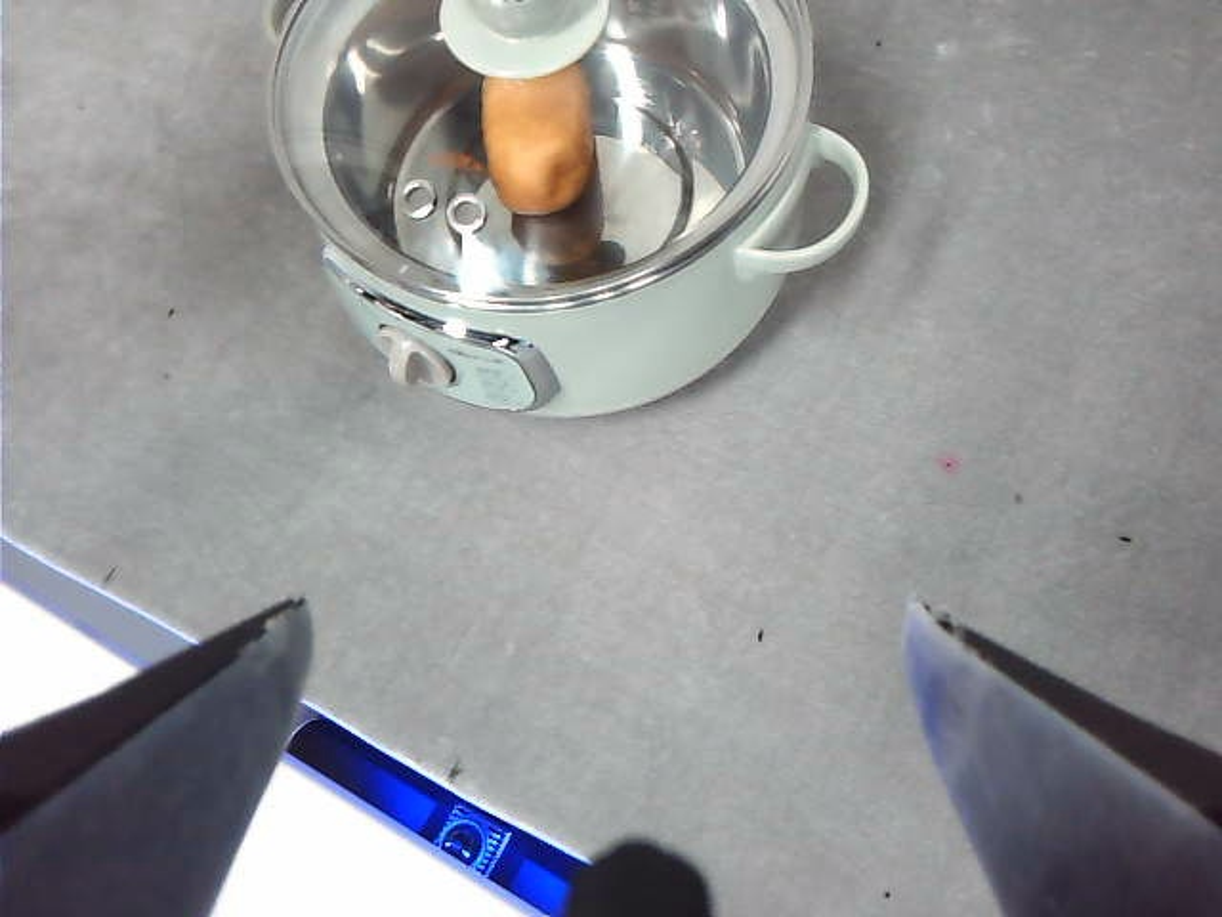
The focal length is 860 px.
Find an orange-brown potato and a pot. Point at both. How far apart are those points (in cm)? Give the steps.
Orange-brown potato: at (537, 140), depth: about 39.6 cm
Pot: at (631, 344), depth: about 38.4 cm
Difference across the image: about 10.4 cm
Depth difference = 39.6 - 38.4 = 1.2 cm
Distance = sqrt(difference across the image^2 + depth difference^2) = sqrt(10.4^2 + 1.2^2) = 10.5 cm
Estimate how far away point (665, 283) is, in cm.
35.0
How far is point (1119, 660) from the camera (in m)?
0.412
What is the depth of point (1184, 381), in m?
0.452
